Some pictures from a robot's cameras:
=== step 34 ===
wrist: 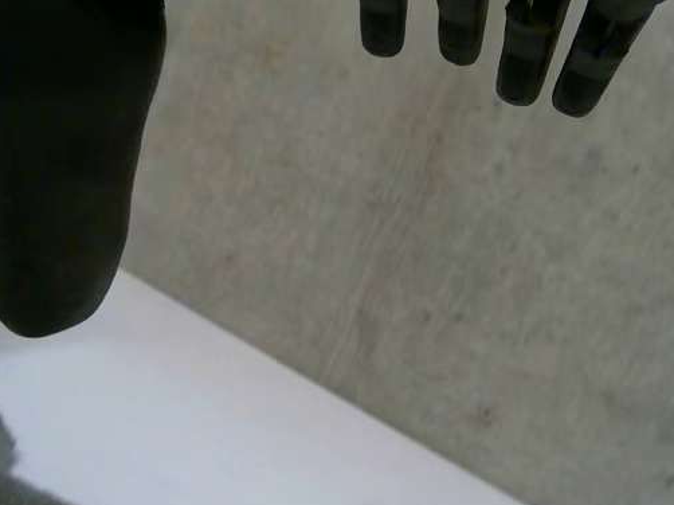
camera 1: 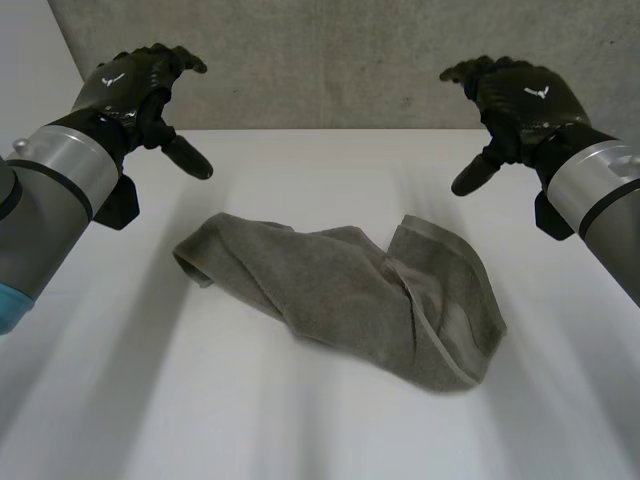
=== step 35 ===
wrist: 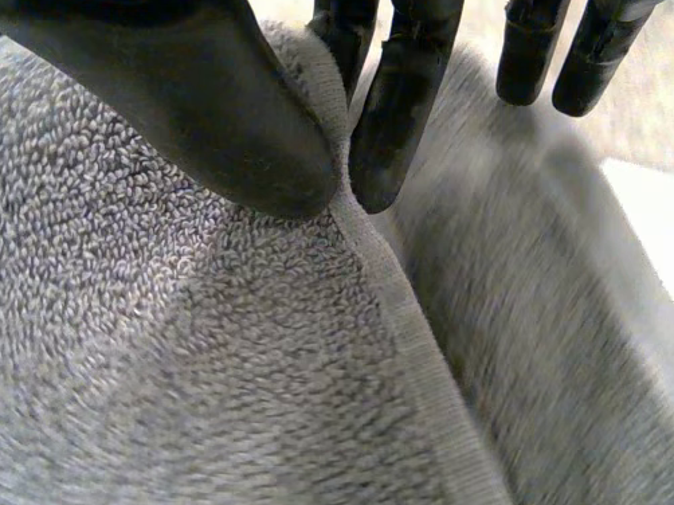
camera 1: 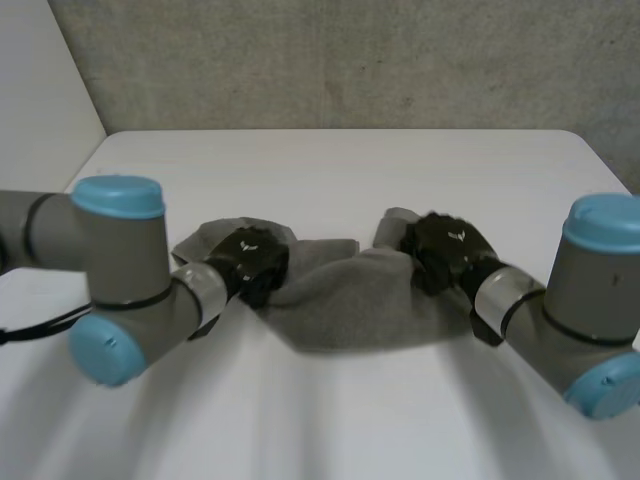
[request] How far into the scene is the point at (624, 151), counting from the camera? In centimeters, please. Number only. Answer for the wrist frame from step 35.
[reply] 58.6
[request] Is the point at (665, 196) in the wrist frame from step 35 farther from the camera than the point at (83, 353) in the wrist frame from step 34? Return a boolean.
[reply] false
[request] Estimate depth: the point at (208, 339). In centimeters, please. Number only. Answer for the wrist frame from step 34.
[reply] 74.5
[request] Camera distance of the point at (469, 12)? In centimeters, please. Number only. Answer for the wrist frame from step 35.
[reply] 64.3
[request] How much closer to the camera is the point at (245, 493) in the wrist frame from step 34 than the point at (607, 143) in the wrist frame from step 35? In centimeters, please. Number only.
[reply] 11.6
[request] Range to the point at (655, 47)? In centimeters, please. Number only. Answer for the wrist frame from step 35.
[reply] 53.9
